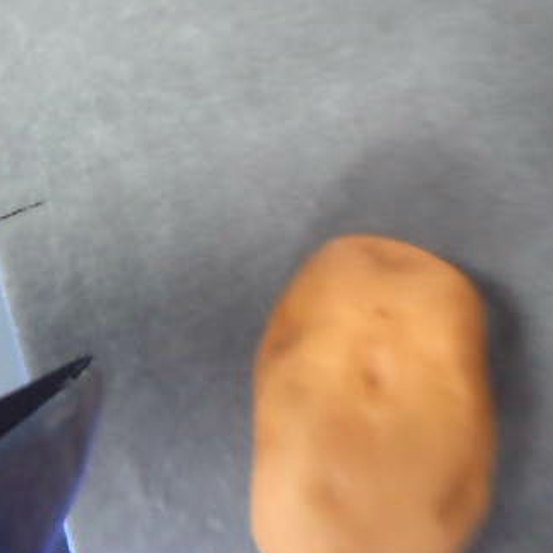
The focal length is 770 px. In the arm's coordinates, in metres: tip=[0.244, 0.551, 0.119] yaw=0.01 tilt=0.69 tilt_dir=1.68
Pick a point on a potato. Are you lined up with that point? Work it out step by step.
Potato: at (373, 409)
Where the gripper would land if lowered vertically: (395, 402)
Gap right in the picture ≈ -0.005 m
Gap up in the picture ≈ -0.002 m
Picture right, in the arm's axes = (cos(yaw), sin(yaw)) = (cos(0.01), sin(0.01)) = (1.000, 0.010)
Picture up, in the arm's axes = (-sin(yaw), cos(yaw)) = (-0.010, 1.000)
Move = gap right · picture right + gap up · picture up = -0.005 · (1.000, 0.010) + (-0.002) · (-0.010, 1.000) = (-0.005, -0.002) m
New position = tip + move = (0.244, 0.551) + (-0.005, -0.002) = (0.239, 0.549) m
Distance to move = √((-0.005)² + (-0.002)²) = 0.005 m
Lined up (within 0.02 m)? 0.005 < 0.02, so yes
